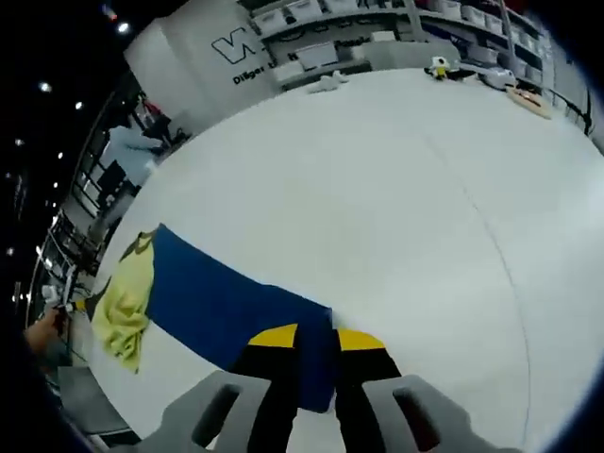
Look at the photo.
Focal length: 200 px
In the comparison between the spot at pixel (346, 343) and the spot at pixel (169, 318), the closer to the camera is the spot at pixel (346, 343).
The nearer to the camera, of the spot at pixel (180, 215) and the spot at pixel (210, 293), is the spot at pixel (210, 293).
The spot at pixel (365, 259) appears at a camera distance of 177 mm.
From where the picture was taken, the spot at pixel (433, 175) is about 207 mm away.
